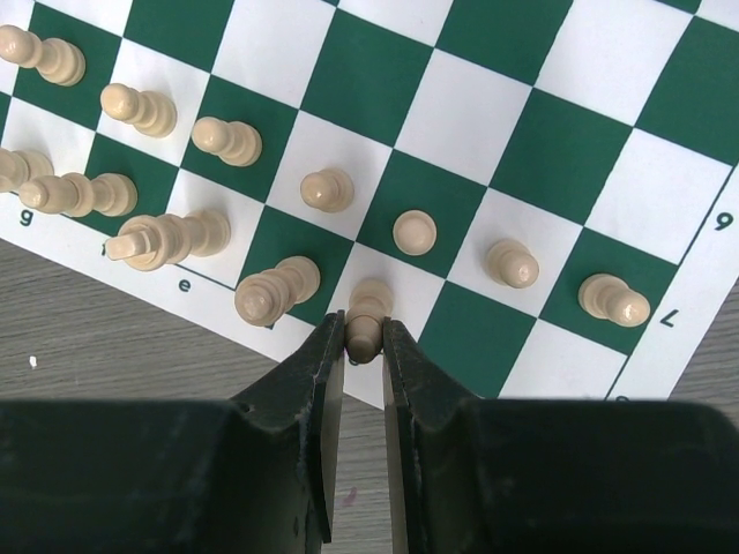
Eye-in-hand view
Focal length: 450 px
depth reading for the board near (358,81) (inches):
6
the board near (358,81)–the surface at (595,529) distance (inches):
6
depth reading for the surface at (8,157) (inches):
6
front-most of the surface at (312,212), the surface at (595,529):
surface at (595,529)
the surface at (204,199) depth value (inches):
7
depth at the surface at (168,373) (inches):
7
